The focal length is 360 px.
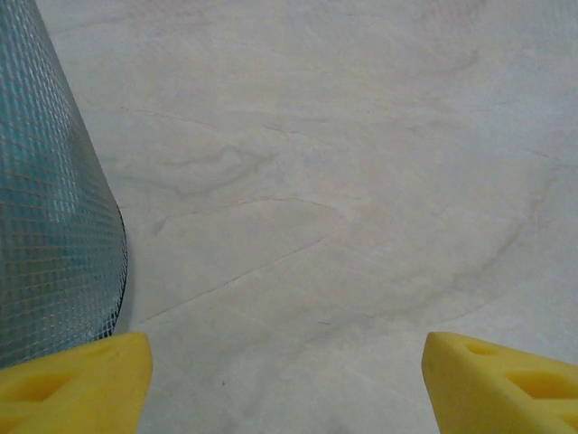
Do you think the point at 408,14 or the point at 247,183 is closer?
the point at 247,183

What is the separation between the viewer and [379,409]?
0.146 m

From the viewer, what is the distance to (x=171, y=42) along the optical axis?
0.306 metres

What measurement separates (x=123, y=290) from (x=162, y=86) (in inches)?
6.60

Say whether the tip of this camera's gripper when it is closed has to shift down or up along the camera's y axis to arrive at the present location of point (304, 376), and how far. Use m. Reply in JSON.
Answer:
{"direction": "down", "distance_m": 0.033}

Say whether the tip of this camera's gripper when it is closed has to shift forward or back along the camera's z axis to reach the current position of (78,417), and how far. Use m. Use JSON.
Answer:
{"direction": "back", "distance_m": 0.030}

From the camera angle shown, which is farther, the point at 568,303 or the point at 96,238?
the point at 568,303

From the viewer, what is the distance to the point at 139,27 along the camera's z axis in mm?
318

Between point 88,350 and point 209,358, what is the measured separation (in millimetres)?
81

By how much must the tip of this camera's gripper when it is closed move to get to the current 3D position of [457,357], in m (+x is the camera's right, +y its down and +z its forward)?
(0.037, -0.005, -0.017)

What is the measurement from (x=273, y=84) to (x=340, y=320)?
0.629ft

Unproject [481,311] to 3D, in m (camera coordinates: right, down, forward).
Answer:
(0.098, 0.046, 0.174)

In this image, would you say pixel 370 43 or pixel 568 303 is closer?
pixel 568 303

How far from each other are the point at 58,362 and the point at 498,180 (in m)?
0.250

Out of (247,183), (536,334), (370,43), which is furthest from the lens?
(370,43)

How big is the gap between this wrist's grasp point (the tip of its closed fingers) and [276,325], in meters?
0.073

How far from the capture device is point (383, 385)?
0.151m

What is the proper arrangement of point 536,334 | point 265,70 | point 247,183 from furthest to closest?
1. point 265,70
2. point 247,183
3. point 536,334

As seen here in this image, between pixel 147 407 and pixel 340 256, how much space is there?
0.366 feet

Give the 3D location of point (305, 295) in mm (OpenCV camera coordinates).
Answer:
(11, 38, 174)

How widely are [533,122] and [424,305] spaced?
19.4 centimetres

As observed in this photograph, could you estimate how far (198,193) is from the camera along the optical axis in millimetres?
207

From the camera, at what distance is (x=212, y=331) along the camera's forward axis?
161 millimetres

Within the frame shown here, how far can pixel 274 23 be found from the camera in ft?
1.111

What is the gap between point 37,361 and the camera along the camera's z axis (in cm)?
7.3

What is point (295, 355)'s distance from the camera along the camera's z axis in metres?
0.156

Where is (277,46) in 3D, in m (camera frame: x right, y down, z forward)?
(-0.005, -0.152, 0.312)
